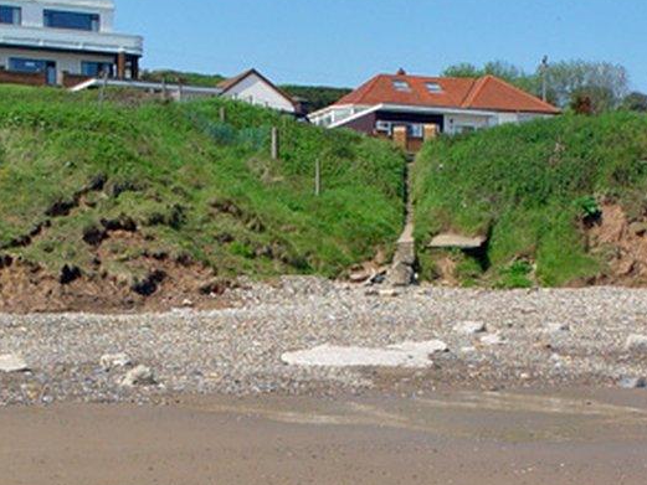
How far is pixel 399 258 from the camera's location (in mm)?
31914

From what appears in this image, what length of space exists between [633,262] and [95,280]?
41.1 ft

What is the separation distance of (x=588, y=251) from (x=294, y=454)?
823 inches

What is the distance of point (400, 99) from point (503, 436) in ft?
174

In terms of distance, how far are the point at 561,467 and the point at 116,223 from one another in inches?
720

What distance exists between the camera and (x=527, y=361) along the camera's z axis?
19031 mm

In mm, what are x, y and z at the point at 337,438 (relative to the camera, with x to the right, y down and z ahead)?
(134, 1922, 13641)

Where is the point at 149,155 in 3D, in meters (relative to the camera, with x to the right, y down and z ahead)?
(-4.29, -2.15, 34.56)

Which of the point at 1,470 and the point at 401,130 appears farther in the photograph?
the point at 401,130

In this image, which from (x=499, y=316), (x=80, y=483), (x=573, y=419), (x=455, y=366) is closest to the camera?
(x=80, y=483)

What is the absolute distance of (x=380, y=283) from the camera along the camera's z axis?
3069cm

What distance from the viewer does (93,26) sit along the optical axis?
71.9m

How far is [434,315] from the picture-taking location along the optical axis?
24373mm

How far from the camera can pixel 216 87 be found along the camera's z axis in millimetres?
70017

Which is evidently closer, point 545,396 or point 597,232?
point 545,396

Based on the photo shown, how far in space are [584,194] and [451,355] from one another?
15778 millimetres

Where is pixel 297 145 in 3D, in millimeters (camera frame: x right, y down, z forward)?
(-708, -2636, 37948)

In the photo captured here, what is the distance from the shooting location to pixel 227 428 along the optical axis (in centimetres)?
1400

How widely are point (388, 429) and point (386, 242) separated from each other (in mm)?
19076

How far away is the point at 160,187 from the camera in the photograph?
32.4 m

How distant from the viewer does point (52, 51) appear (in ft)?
229

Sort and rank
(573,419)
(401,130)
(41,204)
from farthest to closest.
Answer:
(401,130), (41,204), (573,419)
